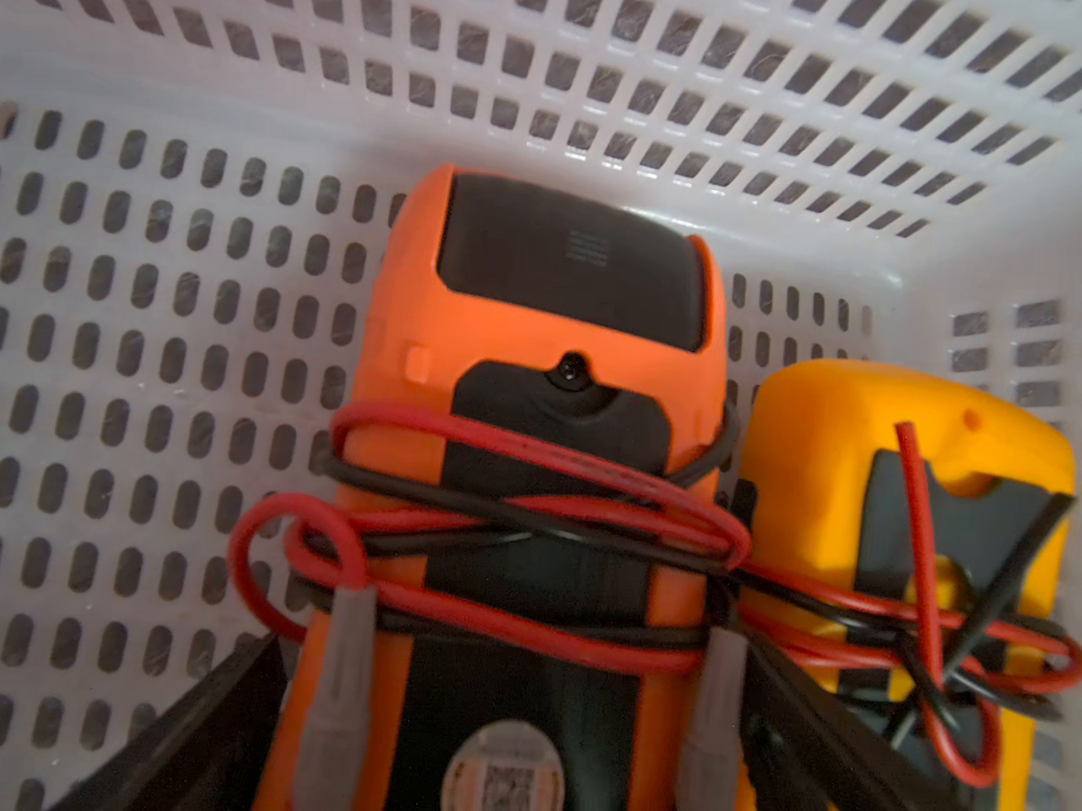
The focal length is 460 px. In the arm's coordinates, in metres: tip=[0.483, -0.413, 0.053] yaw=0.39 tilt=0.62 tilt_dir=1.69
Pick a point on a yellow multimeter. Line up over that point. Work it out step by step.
Yellow multimeter: at (847, 430)
Where the gripper would land: (502, 657)
Offset right in the picture ≈ 0.071 m
Offset up in the picture ≈ 0.043 m
Picture right, in the arm's axes = (cos(yaw), sin(yaw)) = (cos(0.39), sin(0.39)) = (0.925, 0.380)
Picture up, in the arm's axes = (-sin(yaw), cos(yaw)) = (-0.380, 0.925)
Move = offset right * picture right + offset up * picture up = 0.071 * (0.925, 0.380) + 0.043 * (-0.380, 0.925) = (0.049, 0.067) m
Target = tip + move = (0.483, -0.413) + (0.049, 0.067) = (0.532, -0.346) m
Length of the move = sqrt(0.049^2 + 0.067^2) = 0.083 m
Lined up already (within 0.02 m)? 0.083 >= 0.02, so no
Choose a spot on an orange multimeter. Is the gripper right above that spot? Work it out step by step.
Orange multimeter: at (534, 328)
Where the gripper would land: (502, 657)
Offset right in the picture ≈ 0.002 m
Offset up in the picture ≈ 0.060 m
Picture right, in the arm's axes = (cos(yaw), sin(yaw)) = (cos(0.39), sin(0.39)) = (0.925, 0.380)
Picture up, in the arm's axes = (-sin(yaw), cos(yaw)) = (-0.380, 0.925)
Move = offset right * picture right + offset up * picture up = 0.002 * (0.925, 0.380) + 0.060 * (-0.380, 0.925) = (-0.021, 0.056) m
Target = tip + move = (0.483, -0.413) + (-0.021, 0.056) = (0.462, -0.357) m
Length of the move = sqrt((-0.021)^2 + 0.056^2) = 0.060 m
Lined up (within 0.02 m)? 0.060 >= 0.02, so no
